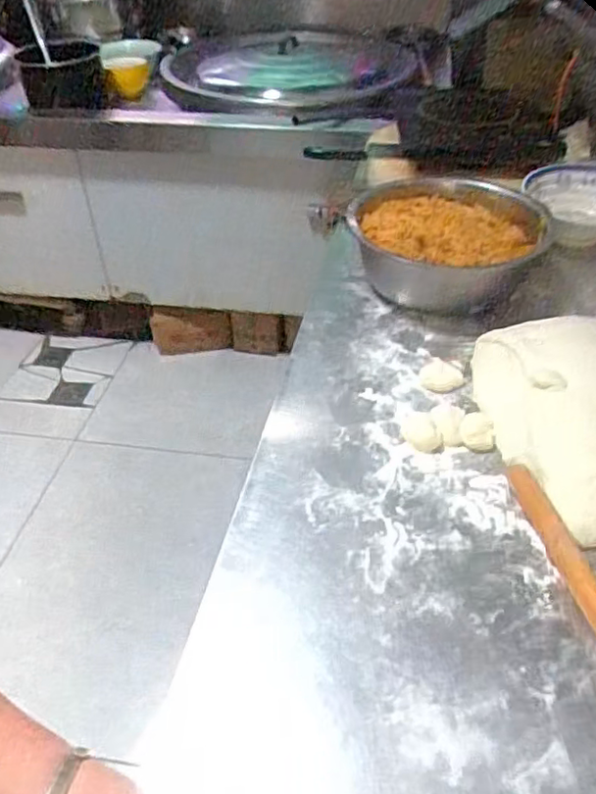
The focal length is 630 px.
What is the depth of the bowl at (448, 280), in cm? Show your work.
Edge pixels: (345, 224), (552, 224)
True size ≈ 31.7 cm
Size in pixels = 552 - 345 = 207 px
Depth = focal length · true size / size in pixels = 630 · 31.7 / 207 = 96.5 cm
